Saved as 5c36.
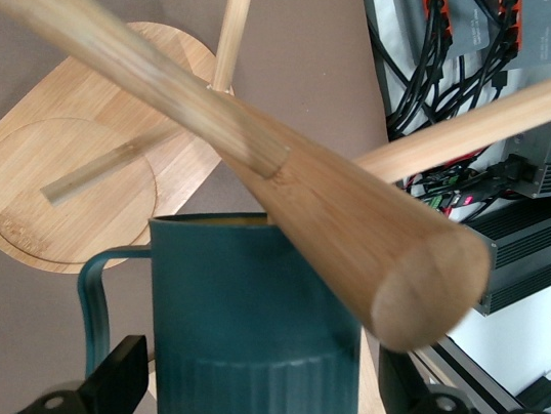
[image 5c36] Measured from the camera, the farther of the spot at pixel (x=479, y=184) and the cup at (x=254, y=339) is the spot at pixel (x=479, y=184).
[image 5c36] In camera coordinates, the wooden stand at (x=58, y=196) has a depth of 18 cm.
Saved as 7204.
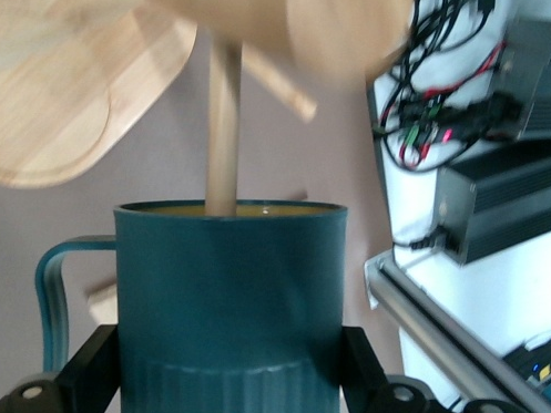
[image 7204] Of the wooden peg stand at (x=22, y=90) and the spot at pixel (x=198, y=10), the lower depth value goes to the spot at pixel (x=198, y=10).
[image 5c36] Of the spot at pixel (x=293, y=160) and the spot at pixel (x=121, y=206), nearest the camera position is the spot at pixel (x=293, y=160).
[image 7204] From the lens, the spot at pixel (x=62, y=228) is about 36 cm away.
